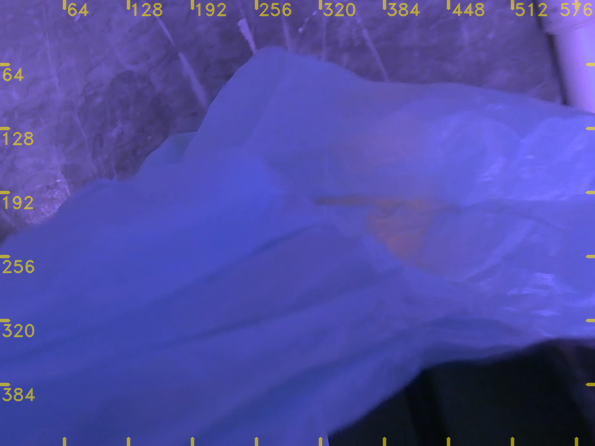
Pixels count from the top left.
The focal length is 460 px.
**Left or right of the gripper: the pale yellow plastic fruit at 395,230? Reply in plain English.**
Right, no doubt.

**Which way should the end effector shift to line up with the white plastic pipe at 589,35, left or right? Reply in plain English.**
From what I can see, right.

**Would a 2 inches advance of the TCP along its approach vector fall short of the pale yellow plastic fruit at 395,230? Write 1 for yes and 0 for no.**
1

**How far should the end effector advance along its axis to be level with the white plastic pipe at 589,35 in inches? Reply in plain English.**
Around 7.2 inches forward.

